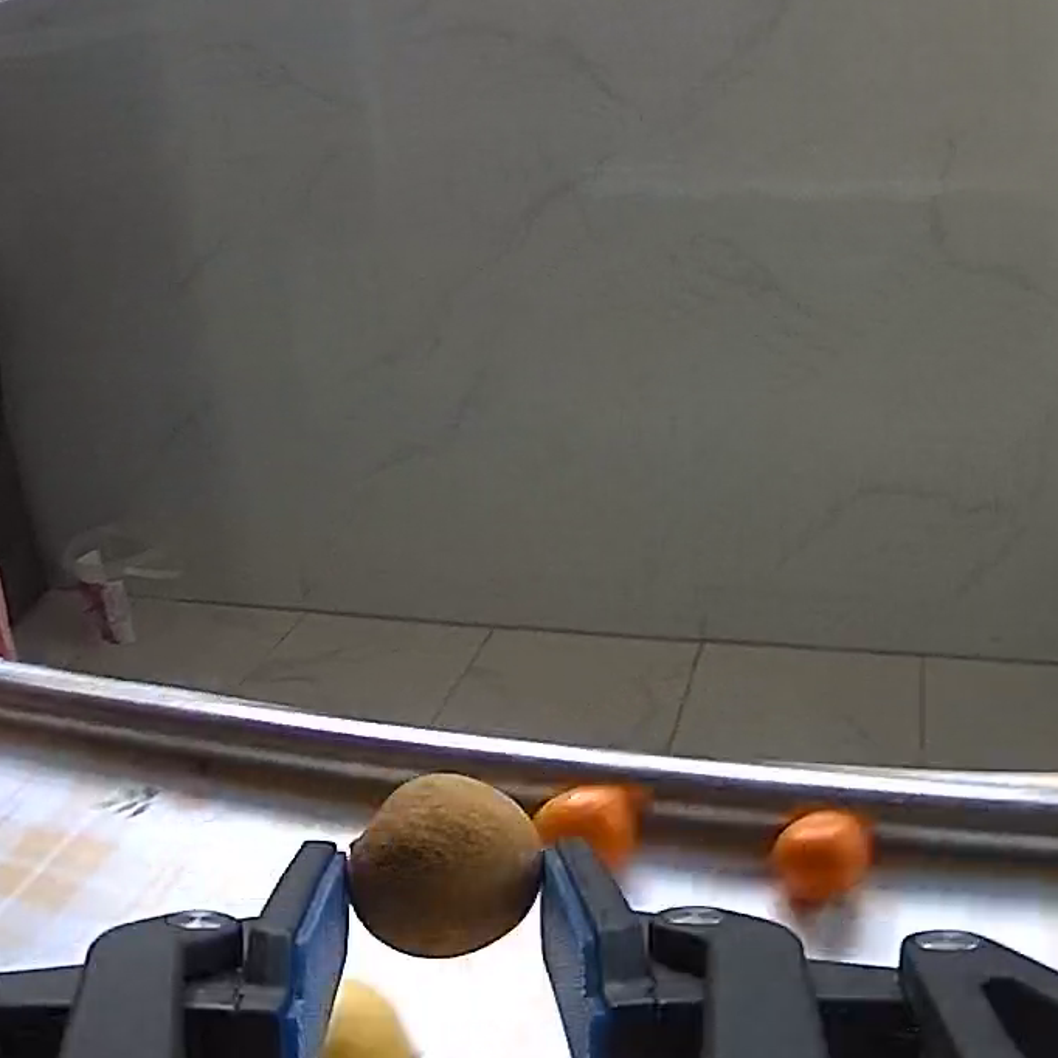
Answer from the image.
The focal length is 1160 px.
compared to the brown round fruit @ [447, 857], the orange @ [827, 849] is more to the right in this shot.
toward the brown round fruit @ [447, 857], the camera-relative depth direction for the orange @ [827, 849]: closer
